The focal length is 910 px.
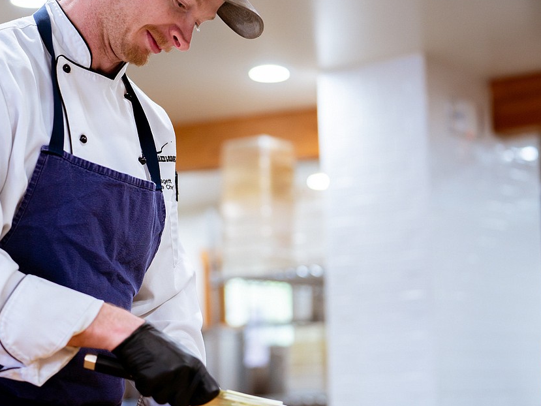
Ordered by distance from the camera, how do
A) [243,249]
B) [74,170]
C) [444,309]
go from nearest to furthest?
[74,170] → [444,309] → [243,249]

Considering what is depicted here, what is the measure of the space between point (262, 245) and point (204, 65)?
1.44 metres

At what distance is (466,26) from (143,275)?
3648 mm

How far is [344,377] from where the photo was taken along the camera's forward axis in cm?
541

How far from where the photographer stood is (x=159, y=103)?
621cm

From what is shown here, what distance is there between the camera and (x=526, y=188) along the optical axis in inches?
240

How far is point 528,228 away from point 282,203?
1628 mm

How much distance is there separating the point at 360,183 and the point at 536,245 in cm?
137

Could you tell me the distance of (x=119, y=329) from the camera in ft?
4.29

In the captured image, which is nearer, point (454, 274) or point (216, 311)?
point (454, 274)

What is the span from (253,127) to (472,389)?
2.44 m

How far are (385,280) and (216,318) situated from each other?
9.00ft

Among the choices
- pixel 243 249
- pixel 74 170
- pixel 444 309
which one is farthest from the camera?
pixel 243 249

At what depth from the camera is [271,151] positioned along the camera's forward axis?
20.1 ft

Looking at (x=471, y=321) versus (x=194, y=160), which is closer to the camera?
(x=471, y=321)

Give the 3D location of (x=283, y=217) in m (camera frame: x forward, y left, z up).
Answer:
(6.29, -0.09, -0.10)

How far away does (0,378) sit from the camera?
1413mm

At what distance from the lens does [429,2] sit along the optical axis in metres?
4.59

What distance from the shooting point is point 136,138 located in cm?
178

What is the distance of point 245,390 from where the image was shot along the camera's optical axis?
27.4 ft

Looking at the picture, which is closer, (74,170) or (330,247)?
(74,170)

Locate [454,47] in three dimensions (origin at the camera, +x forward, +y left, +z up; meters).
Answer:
(5.31, -1.06, 0.89)

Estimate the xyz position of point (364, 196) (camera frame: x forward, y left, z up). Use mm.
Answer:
(5458, -560, 41)
